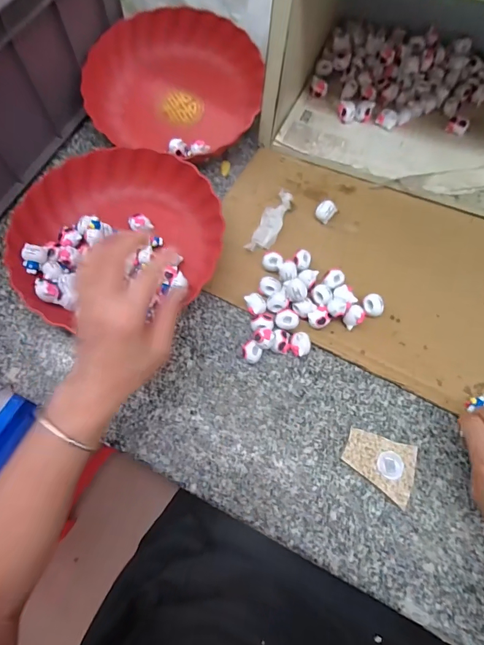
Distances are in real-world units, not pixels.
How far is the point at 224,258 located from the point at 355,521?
0.323m

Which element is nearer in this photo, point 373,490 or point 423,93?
point 373,490

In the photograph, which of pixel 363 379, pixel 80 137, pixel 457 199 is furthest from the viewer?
pixel 80 137

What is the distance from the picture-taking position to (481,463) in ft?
1.077

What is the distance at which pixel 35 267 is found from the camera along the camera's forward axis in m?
0.430

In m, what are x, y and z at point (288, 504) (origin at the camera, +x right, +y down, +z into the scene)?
(0.046, 0.182, 0.364)

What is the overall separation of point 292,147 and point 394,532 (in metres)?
0.482

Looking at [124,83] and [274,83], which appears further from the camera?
[124,83]

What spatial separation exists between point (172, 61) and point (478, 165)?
1.511 ft

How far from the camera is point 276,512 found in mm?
361

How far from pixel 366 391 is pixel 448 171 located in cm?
32.8

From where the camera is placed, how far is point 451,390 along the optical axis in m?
0.405

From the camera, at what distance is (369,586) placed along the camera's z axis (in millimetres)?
339

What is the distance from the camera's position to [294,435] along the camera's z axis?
389 millimetres

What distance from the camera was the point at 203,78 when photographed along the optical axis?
55.0 cm

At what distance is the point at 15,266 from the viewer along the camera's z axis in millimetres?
412

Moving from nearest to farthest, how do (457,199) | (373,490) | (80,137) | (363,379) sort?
(373,490) → (363,379) → (457,199) → (80,137)

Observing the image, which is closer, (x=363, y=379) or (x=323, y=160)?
(x=363, y=379)

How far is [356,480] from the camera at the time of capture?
1.226 ft

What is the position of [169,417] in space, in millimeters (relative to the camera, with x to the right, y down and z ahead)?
(-78, 102, 396)

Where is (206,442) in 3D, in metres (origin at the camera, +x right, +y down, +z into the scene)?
(-0.038, 0.127, 0.386)

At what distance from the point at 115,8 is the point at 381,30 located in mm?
411
